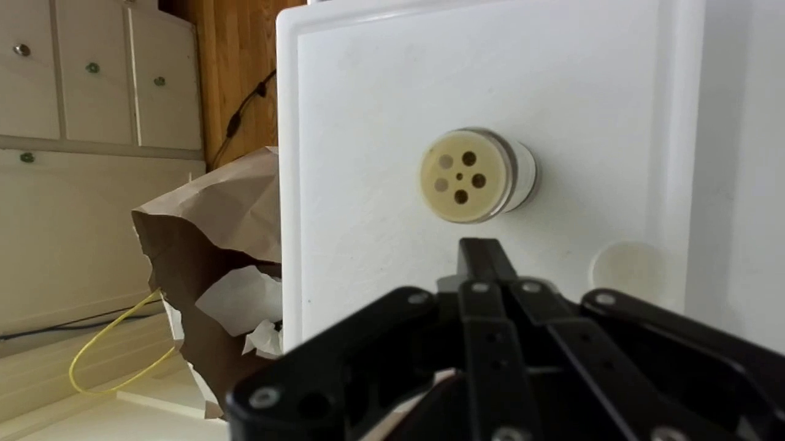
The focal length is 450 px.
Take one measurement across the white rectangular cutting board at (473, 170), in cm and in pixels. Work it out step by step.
Real size ~ 28.2 cm
Edge pixels: (281, 175), (692, 165)
Size in the image = sqrt((692 - 281)**2 + (175 - 165)**2) = 411 px
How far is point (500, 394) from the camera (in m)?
0.078
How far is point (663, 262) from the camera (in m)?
0.257
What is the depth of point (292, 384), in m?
0.089
